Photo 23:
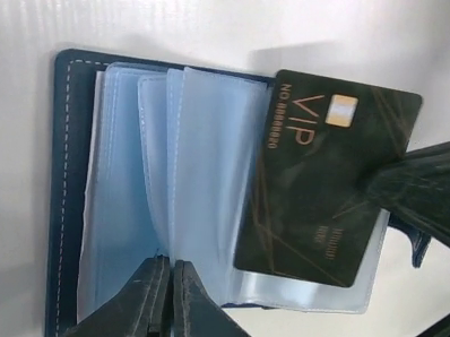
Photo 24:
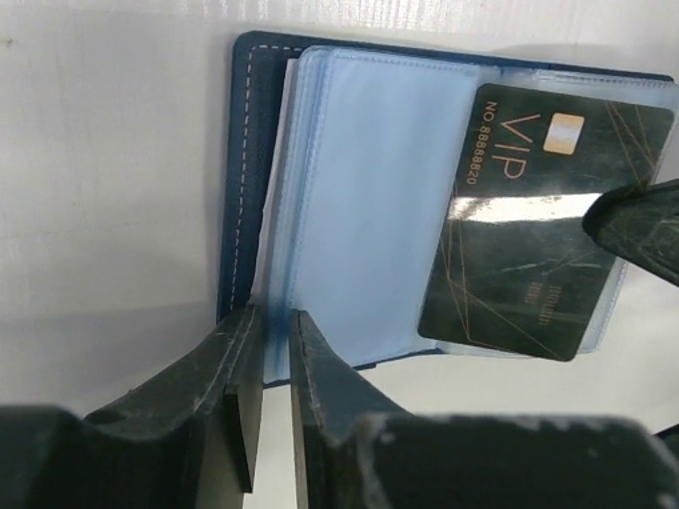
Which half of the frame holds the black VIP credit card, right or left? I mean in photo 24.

right

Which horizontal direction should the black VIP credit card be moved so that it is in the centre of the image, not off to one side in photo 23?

left

